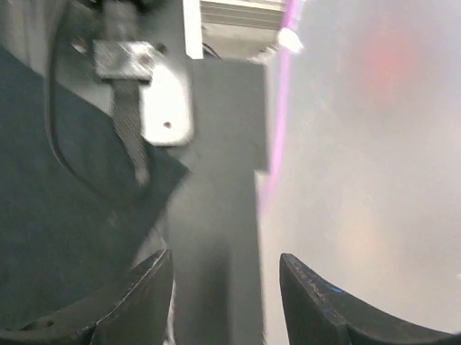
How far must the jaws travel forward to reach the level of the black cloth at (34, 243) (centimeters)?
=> Roughly 1.9 centimeters
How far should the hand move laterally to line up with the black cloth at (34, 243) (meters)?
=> Left 0.094 meters
